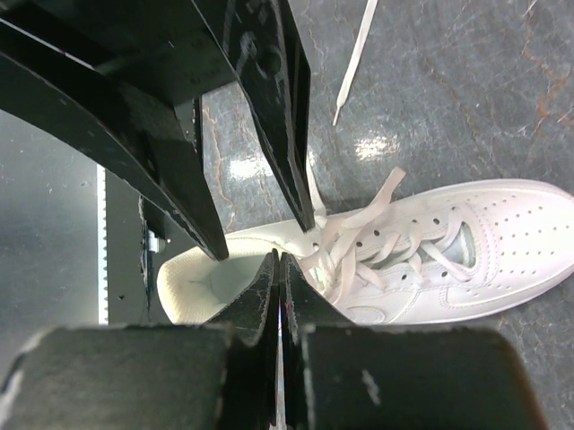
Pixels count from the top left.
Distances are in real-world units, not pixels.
Measured point to point, the spot at pixel (x=526, y=300) and the spot at pixel (x=457, y=157) are 4.6in apart.
The image puts the spot at pixel (x=473, y=129) at a depth of 11.1in.
The distance between the camera and the spot at pixel (x=415, y=87) comes out to 11.7in.
The spot at pixel (x=278, y=90) is at a depth of 4.5in.
A straight line from the spot at pixel (x=278, y=90) to the spot at pixel (x=473, y=129) would be 9.0in long.
In camera coordinates, the spot at pixel (x=457, y=157) has a depth of 11.1in.
